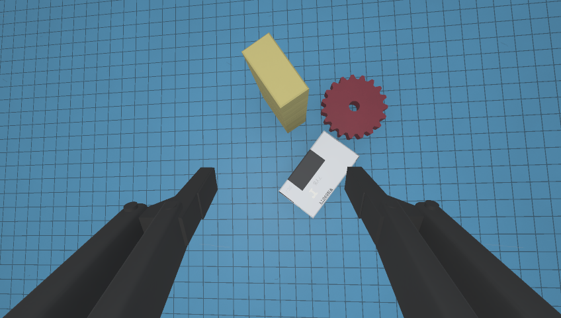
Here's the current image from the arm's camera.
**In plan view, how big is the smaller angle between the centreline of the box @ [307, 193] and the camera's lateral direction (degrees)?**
53

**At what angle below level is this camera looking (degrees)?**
84

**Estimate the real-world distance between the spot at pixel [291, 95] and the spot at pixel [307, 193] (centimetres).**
8

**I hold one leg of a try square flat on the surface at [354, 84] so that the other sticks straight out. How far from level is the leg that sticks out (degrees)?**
90

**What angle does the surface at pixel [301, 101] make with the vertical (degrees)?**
0

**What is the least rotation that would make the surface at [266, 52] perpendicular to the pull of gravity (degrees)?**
0

